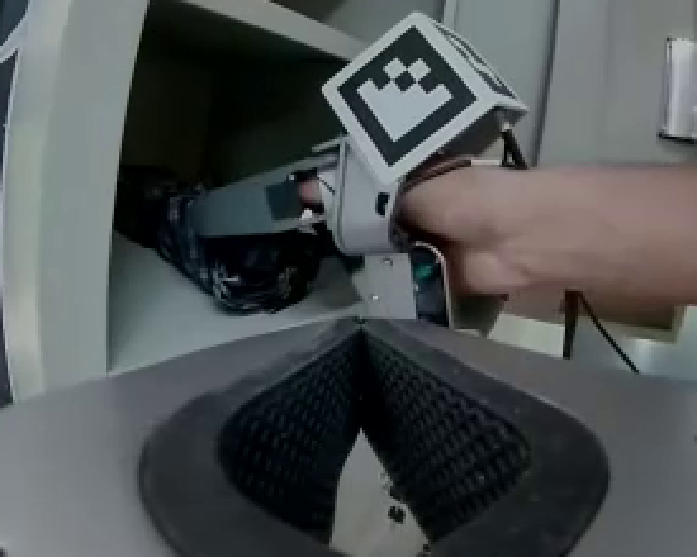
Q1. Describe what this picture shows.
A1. A person's arm reaches in from the right with a handheld gripper device topped by a black-and-white marker cube, next to a dark patterned bundle in an open compartment, while another gripper's dark textured jaws fill the foreground.

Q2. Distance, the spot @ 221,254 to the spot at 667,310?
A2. around 36.8 cm

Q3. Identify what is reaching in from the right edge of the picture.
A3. A person's bare arm

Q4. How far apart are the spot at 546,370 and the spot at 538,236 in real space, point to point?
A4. around 9.4 cm

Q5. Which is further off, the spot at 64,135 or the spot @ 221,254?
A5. the spot @ 221,254

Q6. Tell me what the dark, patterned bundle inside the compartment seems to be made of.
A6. Fabric

